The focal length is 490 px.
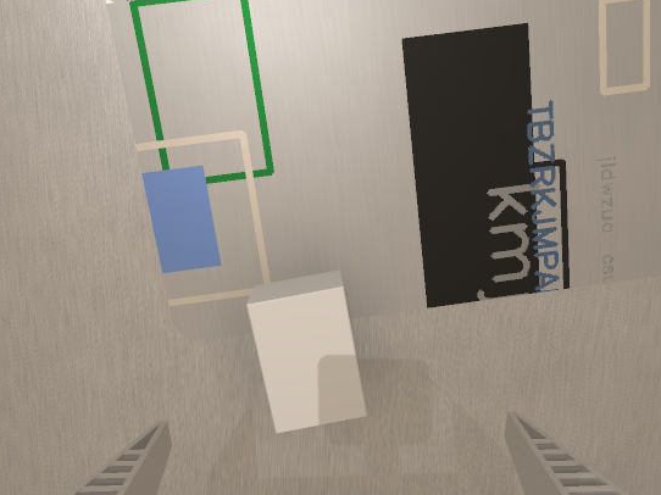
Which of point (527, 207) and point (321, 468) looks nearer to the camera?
point (527, 207)

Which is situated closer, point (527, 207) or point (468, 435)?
point (527, 207)

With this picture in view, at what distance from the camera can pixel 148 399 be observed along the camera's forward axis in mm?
274

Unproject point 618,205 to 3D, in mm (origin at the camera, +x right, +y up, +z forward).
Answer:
(155, 22, 262)

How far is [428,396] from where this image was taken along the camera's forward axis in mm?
280

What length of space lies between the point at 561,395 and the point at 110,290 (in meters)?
0.259

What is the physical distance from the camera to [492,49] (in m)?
0.245

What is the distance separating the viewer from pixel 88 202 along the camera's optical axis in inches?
9.95

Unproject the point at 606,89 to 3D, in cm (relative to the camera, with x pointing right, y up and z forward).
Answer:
(14.1, 8.1, 25.0)

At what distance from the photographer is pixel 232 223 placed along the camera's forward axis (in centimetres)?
25.7

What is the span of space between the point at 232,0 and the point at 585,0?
0.567ft

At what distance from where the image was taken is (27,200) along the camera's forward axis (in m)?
0.251

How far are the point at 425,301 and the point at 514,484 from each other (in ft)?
0.426

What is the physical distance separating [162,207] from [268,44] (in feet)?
0.318

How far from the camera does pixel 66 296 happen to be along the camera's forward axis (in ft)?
0.858

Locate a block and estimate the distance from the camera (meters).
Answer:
[306, 351], 0.236 meters

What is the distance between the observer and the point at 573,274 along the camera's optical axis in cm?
26.9
